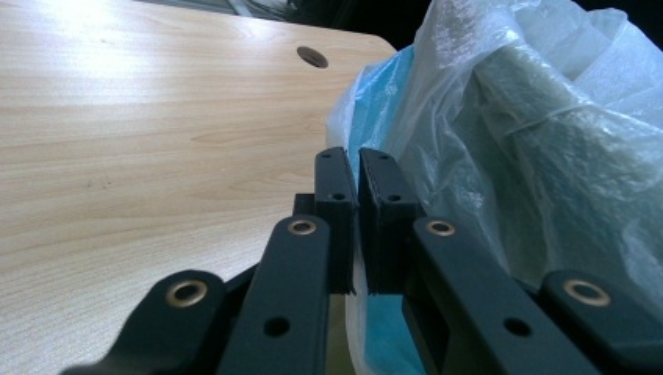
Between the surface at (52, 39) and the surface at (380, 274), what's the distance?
The distance separating the surface at (52, 39) and the surface at (380, 274) is roughly 35 cm.
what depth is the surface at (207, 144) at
The surface at (207, 144) has a depth from the camera of 29 cm.
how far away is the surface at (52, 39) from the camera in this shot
From the viewpoint of this photo, the surface at (52, 39) is 28 cm away.
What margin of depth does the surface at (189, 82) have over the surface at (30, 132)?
Taking the surface at (30, 132) as the reference, the surface at (189, 82) is farther away by 10 cm.
